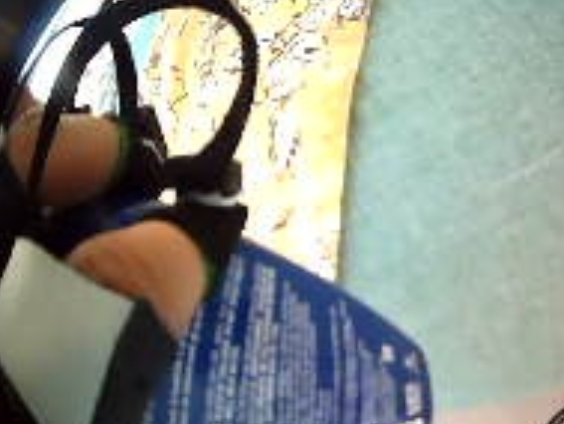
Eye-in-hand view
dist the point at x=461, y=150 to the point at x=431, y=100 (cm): 3.5
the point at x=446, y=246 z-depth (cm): 12.1
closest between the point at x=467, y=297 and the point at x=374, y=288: point at x=467, y=297
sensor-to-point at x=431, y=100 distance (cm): 10.4
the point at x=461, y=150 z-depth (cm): 10.1
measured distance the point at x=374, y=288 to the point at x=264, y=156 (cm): 14.1
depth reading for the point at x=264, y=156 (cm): 18.8
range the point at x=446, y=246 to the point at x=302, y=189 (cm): 11.2
